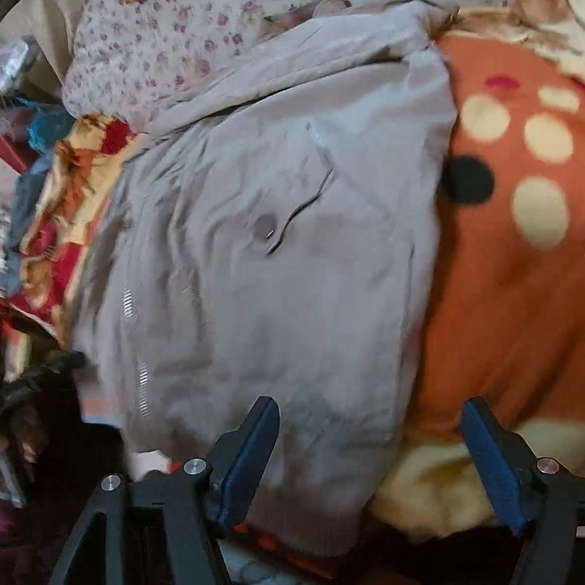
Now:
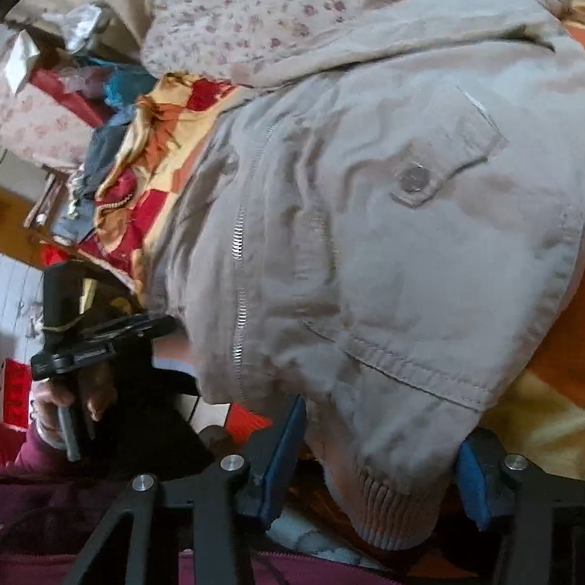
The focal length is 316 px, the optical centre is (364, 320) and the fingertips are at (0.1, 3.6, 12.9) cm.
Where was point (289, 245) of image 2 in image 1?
[166, 308]
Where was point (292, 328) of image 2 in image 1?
[177, 384]
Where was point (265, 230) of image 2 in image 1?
[144, 297]
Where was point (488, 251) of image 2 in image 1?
[331, 291]
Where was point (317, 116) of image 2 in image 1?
[186, 175]
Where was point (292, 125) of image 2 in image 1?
[166, 186]
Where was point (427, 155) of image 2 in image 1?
[273, 202]
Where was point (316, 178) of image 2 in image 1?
[185, 238]
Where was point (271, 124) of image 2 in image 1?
[156, 181]
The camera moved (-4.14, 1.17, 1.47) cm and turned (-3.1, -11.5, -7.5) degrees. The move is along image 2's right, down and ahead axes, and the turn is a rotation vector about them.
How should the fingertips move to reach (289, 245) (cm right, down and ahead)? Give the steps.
Same point in image 1: (166, 308)
Lens distortion: too large to triangulate
Depth ≈ 17.2 cm
Right of the camera ≈ -4.3 cm
Down from the camera ≈ -4.2 cm
Offset = (right, down, depth) - fingertips = (-4.3, -4.2, 17.2) - (0.1, 3.6, 12.9) = (-4.4, -7.8, 4.3) cm
If I closed now, would that point be between the fingertips? no
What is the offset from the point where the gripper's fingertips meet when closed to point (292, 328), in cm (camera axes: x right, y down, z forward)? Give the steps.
Same point in image 1: (177, 384)
Lens distortion: too large to triangulate
Depth ≈ 17.0 cm
Right of the camera = (x - centre x) × depth / focal length = (292 - 364) × 17.0 / 316 = -3.9 cm
Down from the camera = (y - centre y) × depth / focal length = (328 - 320) × 17.0 / 316 = 0.4 cm
Offset = (right, down, depth) - fingertips = (-3.9, 0.4, 17.0) - (0.1, 3.6, 12.9) = (-4.0, -3.2, 4.1) cm
If I closed now, would that point be between the fingertips? no
